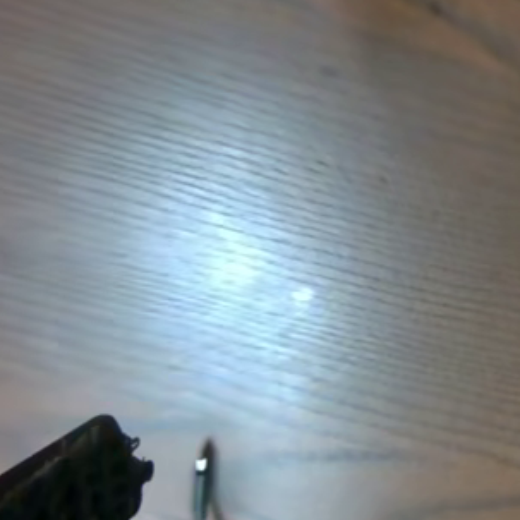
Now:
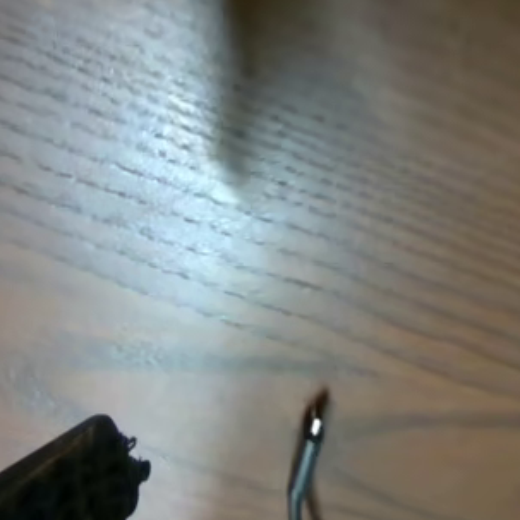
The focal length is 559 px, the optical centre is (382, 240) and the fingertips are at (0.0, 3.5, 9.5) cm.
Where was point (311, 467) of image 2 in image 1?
[210, 498]
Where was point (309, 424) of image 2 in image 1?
[196, 463]
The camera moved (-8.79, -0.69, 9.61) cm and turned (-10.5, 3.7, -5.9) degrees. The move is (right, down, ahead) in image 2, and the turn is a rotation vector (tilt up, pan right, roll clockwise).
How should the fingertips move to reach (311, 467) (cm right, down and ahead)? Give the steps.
In image 1: (210, 498)
Lens distortion: small
Corrected for the turn = (210, 498) rotated by (10.5, -3.7, 5.9) degrees = (162, 367)
Disparity in x = 162 − 311 = -149 px
Pixels from centre = 162 − 382 = -220 px
Depth = (focal length × move right − pixels from centre × move ahead) ÷ disparity = (559 × (-8.79) − (-220) × 9.61) ÷ (-149) = (-4913.61 − (-2114.2)) ÷ (-149) = -2799.41 ÷ (-149) = 18.8 cm
Right of the camera = (x − centre x) × depth ÷ focal length = (311 − 382) × 18.8 ÷ 559 = -2.4 cm
Down from the camera = (y − centre y) × depth ÷ focal length = (467 − 240) × 18.8 ÷ 559 = 7.6 cm
Offset = (right, down, depth) − fingertips = (-2.4, 7.6, 18.8) − (0.0, 3.5, 9.5) = (-2.4, 4.1, 9.3) cm
Is that point where the fingertips would close? no
